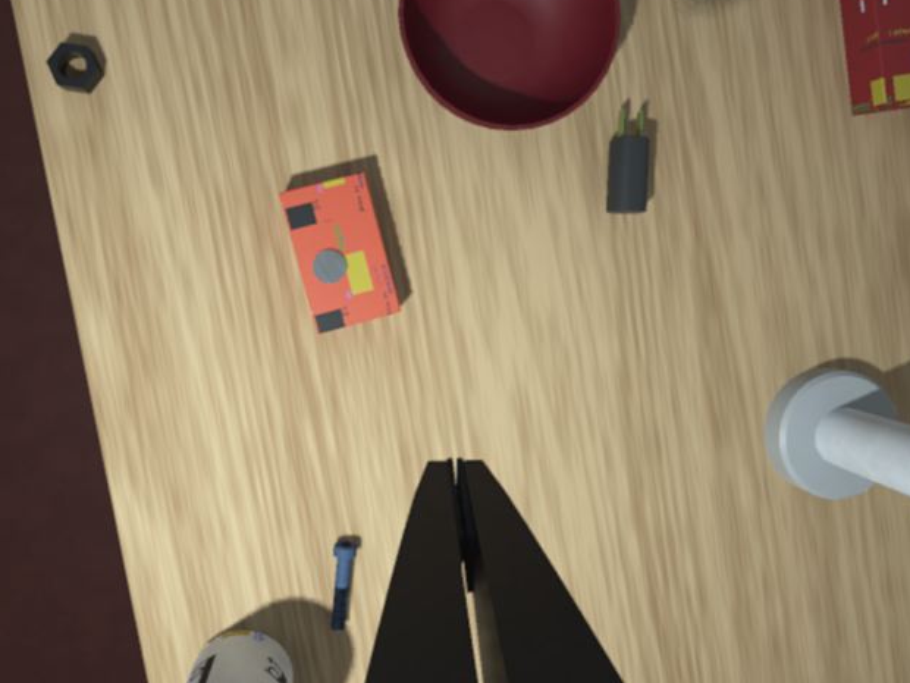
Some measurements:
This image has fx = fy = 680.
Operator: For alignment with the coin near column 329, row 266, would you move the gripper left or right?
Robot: left
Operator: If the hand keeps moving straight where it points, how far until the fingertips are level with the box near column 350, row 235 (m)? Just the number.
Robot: 0.274
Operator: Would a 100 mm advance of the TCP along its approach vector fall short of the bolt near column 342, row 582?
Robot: Yep.
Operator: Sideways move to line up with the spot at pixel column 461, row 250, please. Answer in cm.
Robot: right by 2.5
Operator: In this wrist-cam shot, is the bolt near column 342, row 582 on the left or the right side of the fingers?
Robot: left
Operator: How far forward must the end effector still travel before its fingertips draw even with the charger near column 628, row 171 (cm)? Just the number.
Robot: 29.7
